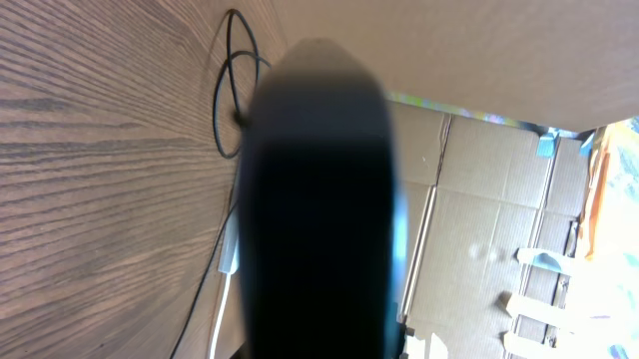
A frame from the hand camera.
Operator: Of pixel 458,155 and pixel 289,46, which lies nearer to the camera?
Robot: pixel 289,46
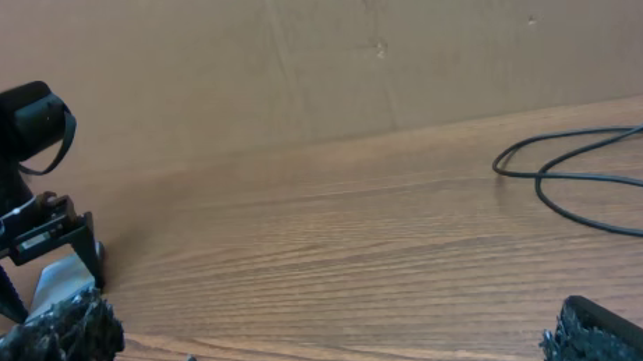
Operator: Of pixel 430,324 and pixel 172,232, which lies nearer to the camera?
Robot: pixel 430,324
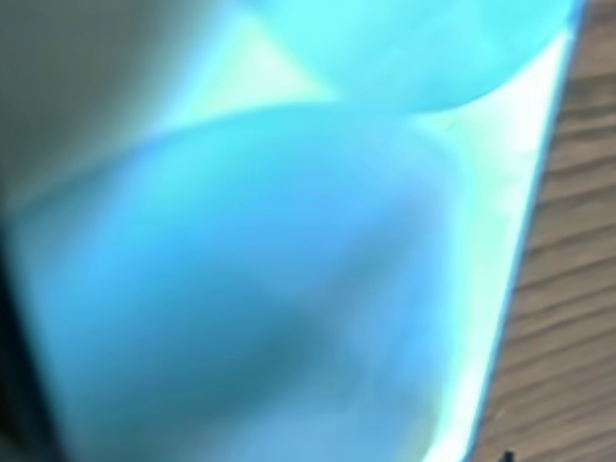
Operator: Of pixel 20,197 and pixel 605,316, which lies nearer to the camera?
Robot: pixel 20,197
